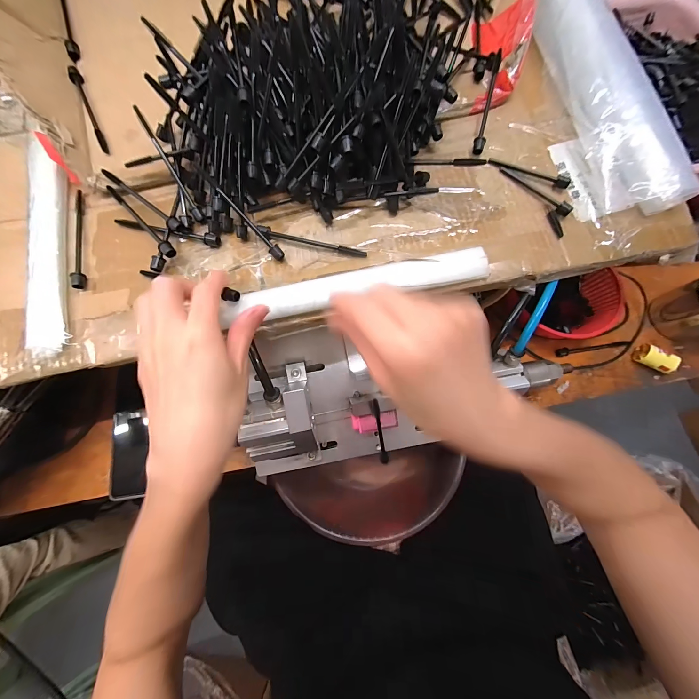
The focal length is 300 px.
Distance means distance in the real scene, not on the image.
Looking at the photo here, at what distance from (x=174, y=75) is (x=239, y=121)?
0.236 feet

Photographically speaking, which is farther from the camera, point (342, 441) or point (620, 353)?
point (620, 353)

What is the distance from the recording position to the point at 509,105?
302 mm

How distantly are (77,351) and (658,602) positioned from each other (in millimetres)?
468

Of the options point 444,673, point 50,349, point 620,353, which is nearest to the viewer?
point 50,349

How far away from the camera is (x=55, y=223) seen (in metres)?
0.268

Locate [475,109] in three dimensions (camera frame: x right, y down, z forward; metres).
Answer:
(0.125, -0.237, 0.292)

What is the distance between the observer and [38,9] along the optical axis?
10.97 inches

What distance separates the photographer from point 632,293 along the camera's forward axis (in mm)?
393

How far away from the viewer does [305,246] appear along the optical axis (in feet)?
0.880

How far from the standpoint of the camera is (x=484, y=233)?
0.266m

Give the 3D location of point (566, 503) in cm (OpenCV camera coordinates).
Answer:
(17.6, 12.5, 24.0)

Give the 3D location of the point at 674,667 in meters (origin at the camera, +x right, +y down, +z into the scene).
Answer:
(0.201, 0.197, 0.183)

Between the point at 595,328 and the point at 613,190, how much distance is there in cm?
16.3

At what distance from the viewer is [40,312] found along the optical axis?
0.252 metres

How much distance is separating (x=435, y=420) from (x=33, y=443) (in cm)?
46.0

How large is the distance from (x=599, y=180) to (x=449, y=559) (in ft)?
1.595

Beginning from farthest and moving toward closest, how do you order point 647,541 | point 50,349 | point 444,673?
1. point 444,673
2. point 50,349
3. point 647,541

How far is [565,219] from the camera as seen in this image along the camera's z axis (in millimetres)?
270

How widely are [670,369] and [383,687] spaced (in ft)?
1.661

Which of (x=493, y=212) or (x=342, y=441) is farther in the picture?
(x=342, y=441)

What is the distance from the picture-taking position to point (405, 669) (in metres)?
0.343

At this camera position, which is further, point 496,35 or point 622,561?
point 496,35
